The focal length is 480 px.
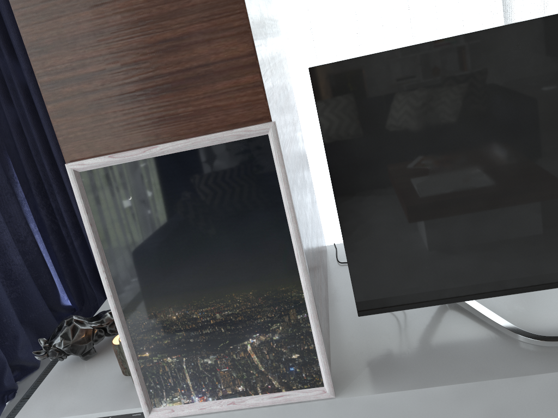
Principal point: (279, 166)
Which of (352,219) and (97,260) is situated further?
(352,219)

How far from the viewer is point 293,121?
5.27ft

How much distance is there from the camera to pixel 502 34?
111cm

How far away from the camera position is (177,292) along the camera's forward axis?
1.17 m

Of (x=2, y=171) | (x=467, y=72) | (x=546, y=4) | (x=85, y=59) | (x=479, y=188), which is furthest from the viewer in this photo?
(x=2, y=171)

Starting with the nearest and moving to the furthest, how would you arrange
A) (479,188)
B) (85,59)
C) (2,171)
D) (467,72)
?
(85,59)
(467,72)
(479,188)
(2,171)

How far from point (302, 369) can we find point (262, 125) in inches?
24.2

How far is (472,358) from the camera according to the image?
3.99 ft

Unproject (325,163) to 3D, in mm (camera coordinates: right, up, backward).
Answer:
(252, 14, -2634)

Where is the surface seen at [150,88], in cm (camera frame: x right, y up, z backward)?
(-28, 17, -106)

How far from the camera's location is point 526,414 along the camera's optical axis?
1.16 metres

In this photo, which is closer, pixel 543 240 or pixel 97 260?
pixel 97 260

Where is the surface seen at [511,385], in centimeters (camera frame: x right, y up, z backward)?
(55, -52, -114)

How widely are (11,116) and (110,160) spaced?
6.07 feet

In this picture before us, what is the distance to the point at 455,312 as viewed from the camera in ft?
4.63

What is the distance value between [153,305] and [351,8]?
1766 millimetres

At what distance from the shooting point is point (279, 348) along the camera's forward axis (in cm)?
118

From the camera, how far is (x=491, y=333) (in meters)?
1.29

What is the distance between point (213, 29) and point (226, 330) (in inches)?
28.1

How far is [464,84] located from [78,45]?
2.92ft

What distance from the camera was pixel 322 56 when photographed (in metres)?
2.48

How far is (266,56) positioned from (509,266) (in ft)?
2.76

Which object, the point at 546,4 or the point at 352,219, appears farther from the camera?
the point at 546,4
